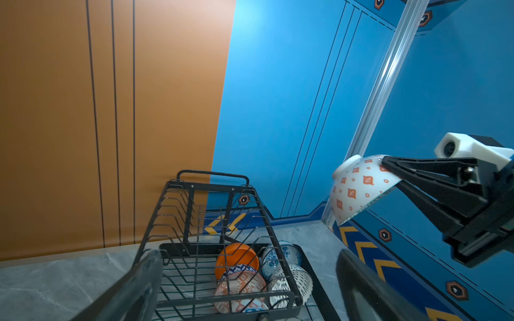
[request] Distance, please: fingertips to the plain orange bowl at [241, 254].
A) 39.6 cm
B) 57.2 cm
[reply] A)
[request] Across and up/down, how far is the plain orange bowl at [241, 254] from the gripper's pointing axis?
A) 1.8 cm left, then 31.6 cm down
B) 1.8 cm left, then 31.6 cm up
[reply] A)
